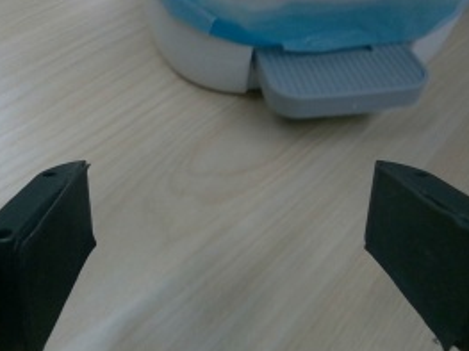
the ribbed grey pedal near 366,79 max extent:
72mm
